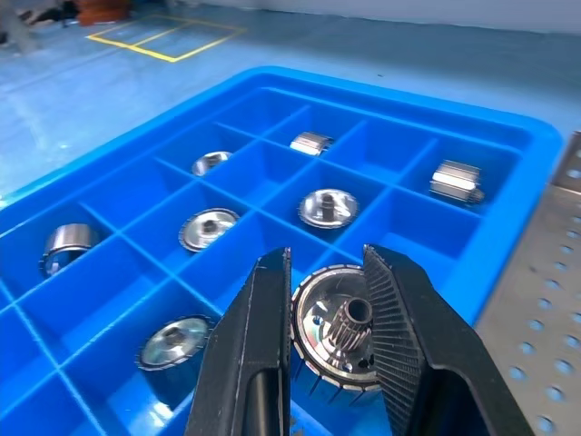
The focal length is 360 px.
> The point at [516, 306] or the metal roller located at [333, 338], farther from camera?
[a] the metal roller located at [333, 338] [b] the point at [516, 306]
b
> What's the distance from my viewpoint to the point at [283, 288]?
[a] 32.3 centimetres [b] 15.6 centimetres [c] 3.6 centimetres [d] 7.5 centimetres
d
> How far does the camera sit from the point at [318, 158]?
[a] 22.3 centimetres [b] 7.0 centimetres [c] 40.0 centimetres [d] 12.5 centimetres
a
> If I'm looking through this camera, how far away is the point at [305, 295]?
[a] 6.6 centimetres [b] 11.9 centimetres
b
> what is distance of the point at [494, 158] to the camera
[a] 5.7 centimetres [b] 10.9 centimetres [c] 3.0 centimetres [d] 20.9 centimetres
d
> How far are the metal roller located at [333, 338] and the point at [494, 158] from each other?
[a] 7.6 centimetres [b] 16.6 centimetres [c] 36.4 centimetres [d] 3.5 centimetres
b
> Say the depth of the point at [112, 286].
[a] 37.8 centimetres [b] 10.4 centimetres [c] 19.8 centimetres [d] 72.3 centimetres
c
